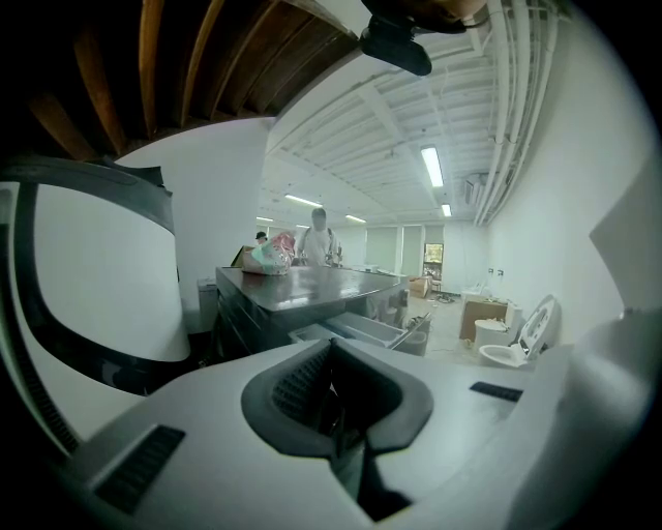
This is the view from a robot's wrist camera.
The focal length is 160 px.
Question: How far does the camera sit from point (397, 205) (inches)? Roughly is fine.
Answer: 158

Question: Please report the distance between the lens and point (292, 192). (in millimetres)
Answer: 3855

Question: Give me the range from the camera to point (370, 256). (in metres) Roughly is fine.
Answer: 4.98

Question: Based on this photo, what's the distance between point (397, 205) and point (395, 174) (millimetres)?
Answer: 1509

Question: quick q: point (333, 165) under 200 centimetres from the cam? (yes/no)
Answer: no

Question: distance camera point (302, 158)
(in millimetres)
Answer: 2513

